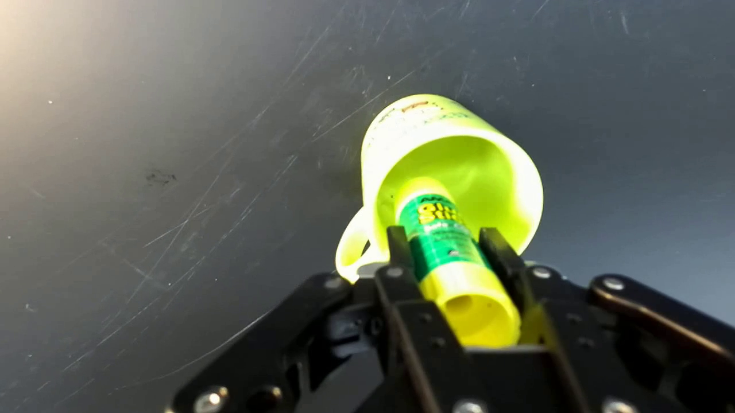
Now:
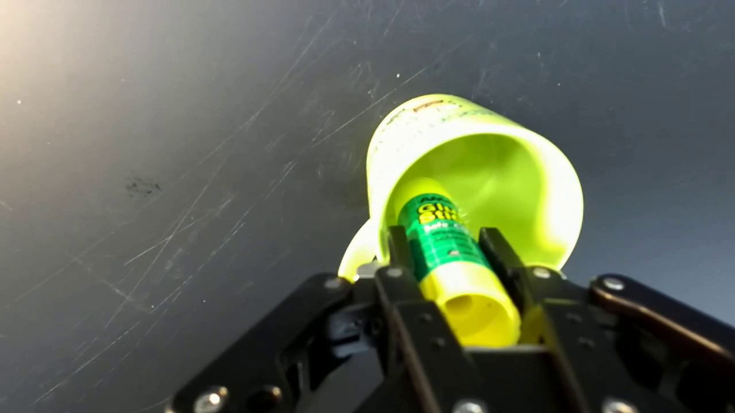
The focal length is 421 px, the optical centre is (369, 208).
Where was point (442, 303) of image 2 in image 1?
moved
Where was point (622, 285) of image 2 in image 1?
on the gripper
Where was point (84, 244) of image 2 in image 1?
[107, 228]
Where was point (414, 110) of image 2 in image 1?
[402, 110]
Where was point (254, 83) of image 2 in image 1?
[260, 85]
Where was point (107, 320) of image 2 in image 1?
[129, 296]
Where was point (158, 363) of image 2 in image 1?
[174, 335]
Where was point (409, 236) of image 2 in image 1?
moved
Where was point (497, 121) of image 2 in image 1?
[472, 125]
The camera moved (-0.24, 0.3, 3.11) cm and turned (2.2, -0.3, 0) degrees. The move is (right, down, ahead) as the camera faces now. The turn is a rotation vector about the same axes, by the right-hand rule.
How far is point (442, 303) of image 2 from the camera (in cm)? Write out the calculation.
In image 1: it moved, so can't triangulate
Depth ≈ 13.3 cm
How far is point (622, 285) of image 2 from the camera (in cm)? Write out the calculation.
In image 1: it moves with the camera, so can't triangulate
Depth ≈ 11.8 cm
